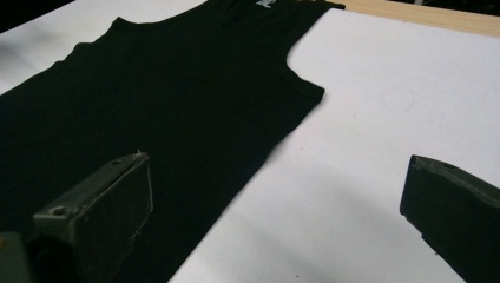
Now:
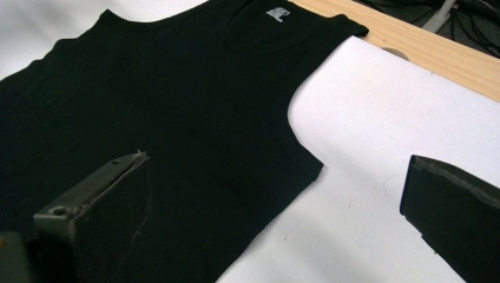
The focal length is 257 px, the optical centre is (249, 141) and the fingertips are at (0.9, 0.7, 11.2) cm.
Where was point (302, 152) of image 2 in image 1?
[304, 84]
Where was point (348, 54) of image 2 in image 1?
[331, 20]
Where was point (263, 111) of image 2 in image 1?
[265, 63]
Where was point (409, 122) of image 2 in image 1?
[393, 55]
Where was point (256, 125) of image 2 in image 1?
[260, 73]
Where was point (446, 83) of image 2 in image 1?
[418, 26]
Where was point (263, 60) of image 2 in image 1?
[259, 32]
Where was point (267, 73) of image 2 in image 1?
[264, 39]
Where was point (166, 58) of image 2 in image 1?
[174, 42]
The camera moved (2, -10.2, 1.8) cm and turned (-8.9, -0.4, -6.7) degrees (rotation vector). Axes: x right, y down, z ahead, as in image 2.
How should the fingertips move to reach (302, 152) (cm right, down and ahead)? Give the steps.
Same point in image 1: (304, 84)
Lens distortion: small
Without the rotation = (304, 84) rotated by (8.9, 0.4, 6.7) degrees = (317, 48)
Shift in y = 48 - 152 = -104 px
Pixels from centre = 48 - 141 = -93 px
Depth = (focal length * move down - pixels from centre * move ahead) / shift = (257 * (-10.2) - (-93) * 1.8) / (-104) = (-2621.4 - (-167.4)) / (-104) = -2454 / (-104) = 23.6 cm
Right of the camera = (x - centre x) * depth / focal length = (302 - 249) * 23.6 / 257 = 4.9 cm
Down from the camera = (y - centre y) * depth / focal length = (152 - 141) * 23.6 / 257 = 1.0 cm
From the fingertips = (right, down, depth) - fingertips = (4.9, 1.0, 23.6) - (0.9, 0.7, 11.2) = (4.0, 0.3, 12.4) cm
Between the fingers? no
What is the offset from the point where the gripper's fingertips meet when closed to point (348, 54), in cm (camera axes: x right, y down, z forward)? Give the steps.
Same point in image 1: (331, 20)
Lens distortion: small
Without the rotation = (331, 20) rotated by (8.9, 0.4, 6.7) degrees = (358, -21)
Shift in y = -21 - 54 = -75 px
Pixels from centre = -21 - 141 = -162 px
Depth = (focal length * move down - pixels from centre * move ahead) / shift = (257 * (-10.2) - (-162) * 1.8) / (-75) = (-2621.4 - (-291.6)) / (-75) = -2329.8 / (-75) = 31.1 cm
Right of the camera = (x - centre x) * depth / focal length = (348 - 249) * 31.1 / 257 = 12.0 cm
Down from the camera = (y - centre y) * depth / focal length = (54 - 141) * 31.1 / 257 = -10.5 cm
From the fingertips = (right, down, depth) - fingertips = (12.0, -10.5, 31.1) - (0.9, 0.7, 11.2) = (11.1, -11.2, 19.9) cm
Between the fingers? no
